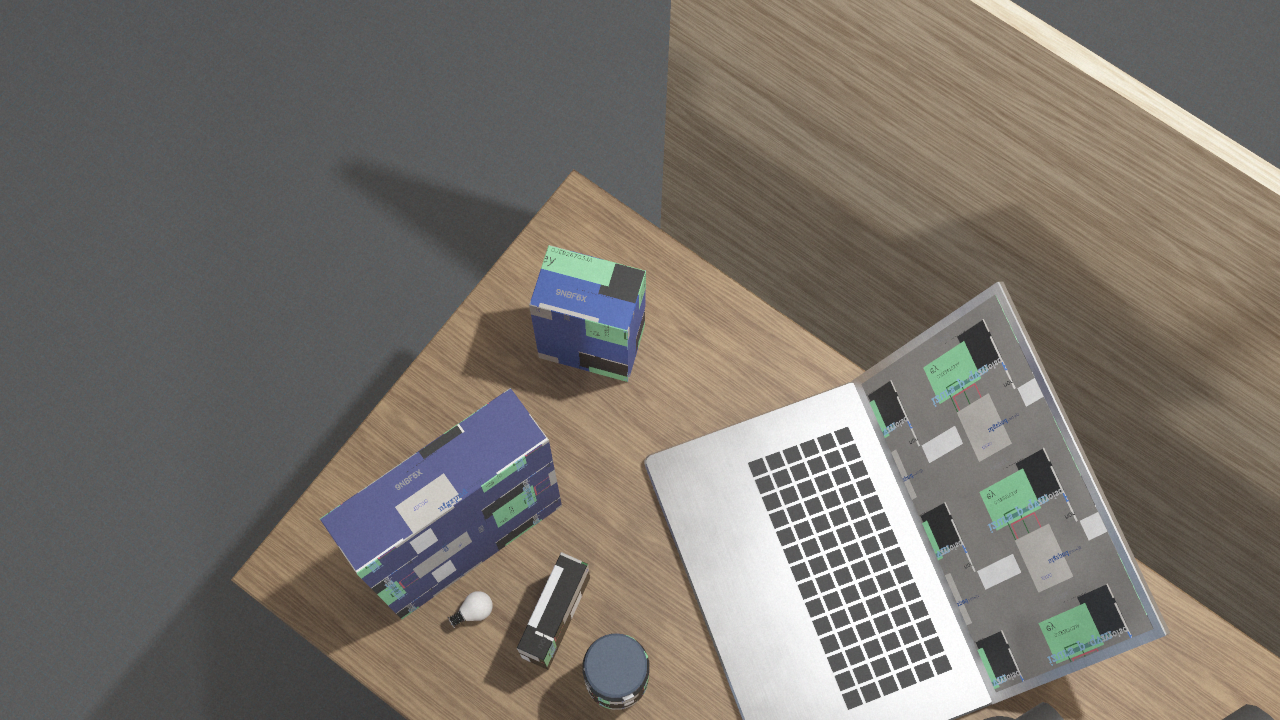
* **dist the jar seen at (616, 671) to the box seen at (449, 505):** 24 cm
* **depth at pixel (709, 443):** 157 cm
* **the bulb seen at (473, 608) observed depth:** 150 cm
